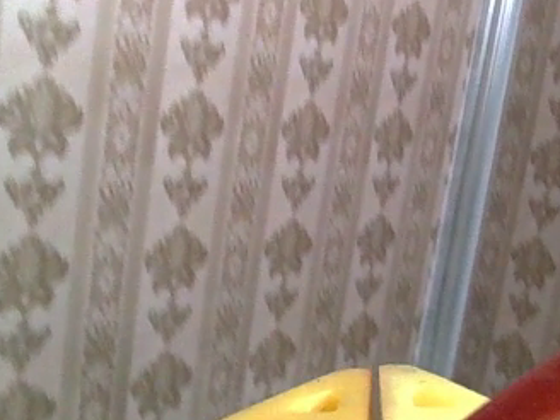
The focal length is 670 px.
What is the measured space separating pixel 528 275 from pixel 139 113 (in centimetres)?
54.4

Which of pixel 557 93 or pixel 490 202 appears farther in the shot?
pixel 490 202

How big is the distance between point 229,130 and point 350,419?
0.62 m

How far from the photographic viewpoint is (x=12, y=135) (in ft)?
1.85

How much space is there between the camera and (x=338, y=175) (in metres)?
0.79

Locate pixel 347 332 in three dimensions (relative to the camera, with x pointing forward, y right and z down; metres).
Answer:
(0.873, 0.089, 0.157)

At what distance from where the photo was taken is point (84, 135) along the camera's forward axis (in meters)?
0.60

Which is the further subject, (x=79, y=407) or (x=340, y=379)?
(x=79, y=407)

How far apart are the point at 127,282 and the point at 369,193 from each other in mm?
317

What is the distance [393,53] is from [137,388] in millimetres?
467

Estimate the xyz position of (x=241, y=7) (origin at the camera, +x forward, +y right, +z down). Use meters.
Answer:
(0.650, -0.037, -0.199)

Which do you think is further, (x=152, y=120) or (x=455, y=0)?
(x=455, y=0)

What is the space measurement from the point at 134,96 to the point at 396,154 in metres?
0.36

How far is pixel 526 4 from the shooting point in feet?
2.75

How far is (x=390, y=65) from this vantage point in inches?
30.98

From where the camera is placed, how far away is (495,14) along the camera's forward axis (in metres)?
0.85

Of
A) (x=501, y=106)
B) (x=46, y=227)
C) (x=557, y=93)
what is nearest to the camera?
(x=46, y=227)

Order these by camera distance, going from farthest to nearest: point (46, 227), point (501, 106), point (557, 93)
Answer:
1. point (501, 106)
2. point (557, 93)
3. point (46, 227)

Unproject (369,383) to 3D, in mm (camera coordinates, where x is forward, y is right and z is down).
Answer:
(85, 12, 22)

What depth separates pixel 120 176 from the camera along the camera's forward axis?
628mm

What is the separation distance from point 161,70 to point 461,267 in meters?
0.52

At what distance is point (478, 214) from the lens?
914 mm

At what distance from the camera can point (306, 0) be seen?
27.20 inches
